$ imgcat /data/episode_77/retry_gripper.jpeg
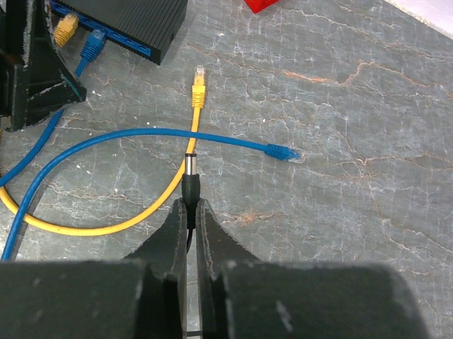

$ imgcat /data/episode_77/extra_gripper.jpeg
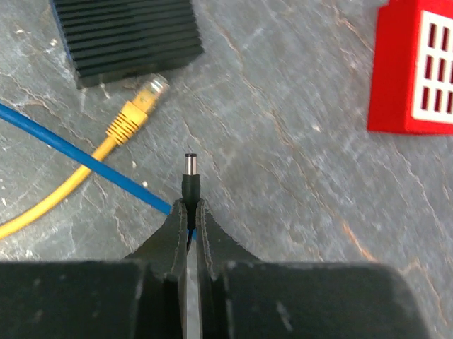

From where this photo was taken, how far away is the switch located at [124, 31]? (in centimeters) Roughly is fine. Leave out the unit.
14

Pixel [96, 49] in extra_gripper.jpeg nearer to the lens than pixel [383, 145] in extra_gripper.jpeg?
Yep.

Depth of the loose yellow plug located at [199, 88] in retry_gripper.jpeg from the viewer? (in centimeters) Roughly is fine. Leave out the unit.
30

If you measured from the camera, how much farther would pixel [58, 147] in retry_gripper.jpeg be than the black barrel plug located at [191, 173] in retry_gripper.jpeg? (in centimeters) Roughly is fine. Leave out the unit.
13

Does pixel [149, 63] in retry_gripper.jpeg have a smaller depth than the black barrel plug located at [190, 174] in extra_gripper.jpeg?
Nope.

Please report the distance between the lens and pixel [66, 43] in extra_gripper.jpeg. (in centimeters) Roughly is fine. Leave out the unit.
13

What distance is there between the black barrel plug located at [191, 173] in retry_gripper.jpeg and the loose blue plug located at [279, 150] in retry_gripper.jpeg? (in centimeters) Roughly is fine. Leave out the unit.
19

